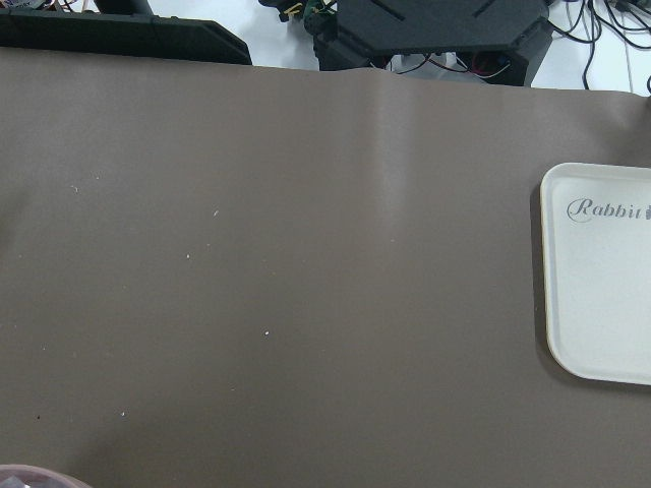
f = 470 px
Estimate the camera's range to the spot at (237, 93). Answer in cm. approximately 57cm
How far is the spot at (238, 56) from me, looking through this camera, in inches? approximately 23in
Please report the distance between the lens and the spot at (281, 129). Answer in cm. approximately 55cm
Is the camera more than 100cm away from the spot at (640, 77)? nope
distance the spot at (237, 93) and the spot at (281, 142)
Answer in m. approximately 0.09m
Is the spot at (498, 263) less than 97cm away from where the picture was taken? yep
